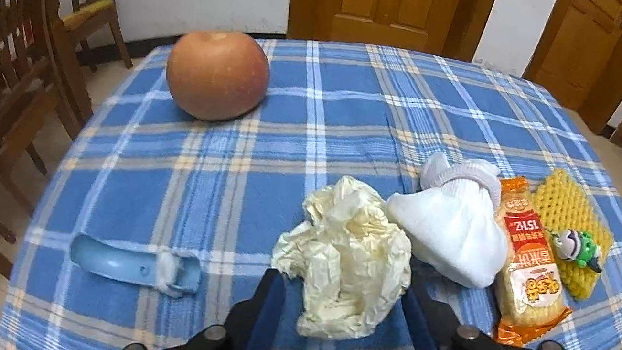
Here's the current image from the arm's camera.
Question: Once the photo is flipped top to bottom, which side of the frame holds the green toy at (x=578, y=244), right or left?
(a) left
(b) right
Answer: (b) right

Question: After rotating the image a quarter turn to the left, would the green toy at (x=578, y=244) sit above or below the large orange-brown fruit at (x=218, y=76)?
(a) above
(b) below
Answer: (a) above

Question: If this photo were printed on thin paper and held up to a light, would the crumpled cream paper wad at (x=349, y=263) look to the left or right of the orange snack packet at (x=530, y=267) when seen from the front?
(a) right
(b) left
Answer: (b) left

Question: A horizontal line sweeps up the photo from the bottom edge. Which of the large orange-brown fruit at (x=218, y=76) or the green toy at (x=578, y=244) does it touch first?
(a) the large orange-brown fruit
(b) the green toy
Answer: (b) the green toy

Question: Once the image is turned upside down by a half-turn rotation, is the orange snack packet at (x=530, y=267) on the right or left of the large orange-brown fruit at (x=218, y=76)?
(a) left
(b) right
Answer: (a) left

